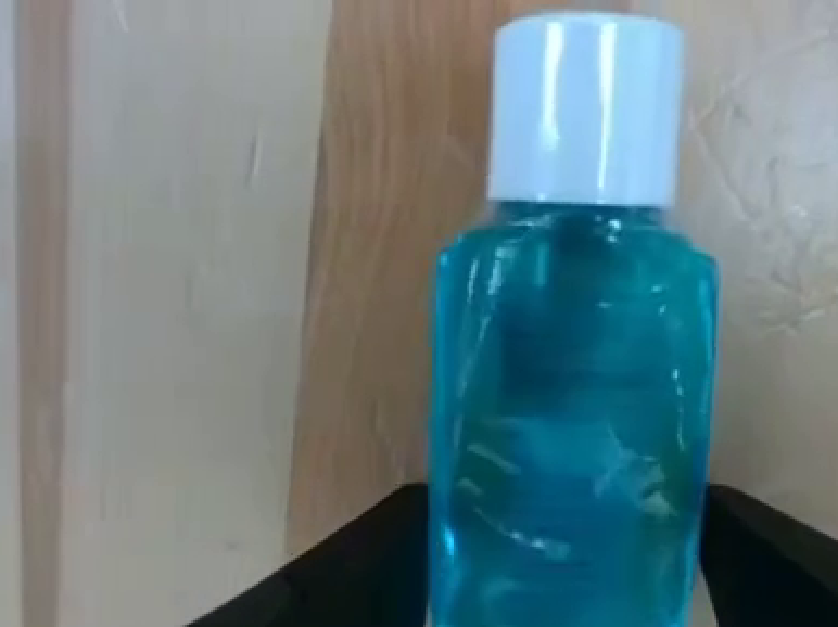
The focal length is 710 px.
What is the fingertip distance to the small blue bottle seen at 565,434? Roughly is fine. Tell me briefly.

That's about 0.03m.

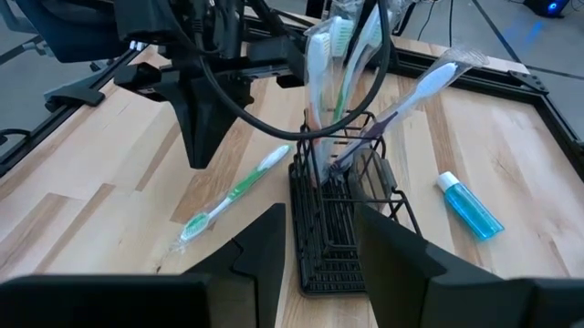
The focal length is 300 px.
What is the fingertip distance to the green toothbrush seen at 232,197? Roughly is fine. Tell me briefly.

That's about 0.24m.

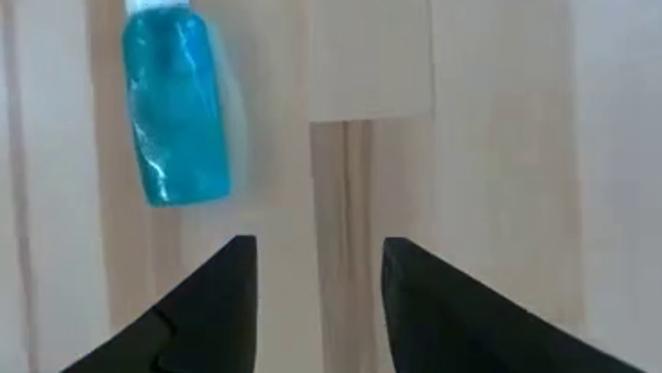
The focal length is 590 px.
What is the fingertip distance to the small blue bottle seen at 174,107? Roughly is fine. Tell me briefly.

That's about 0.11m.

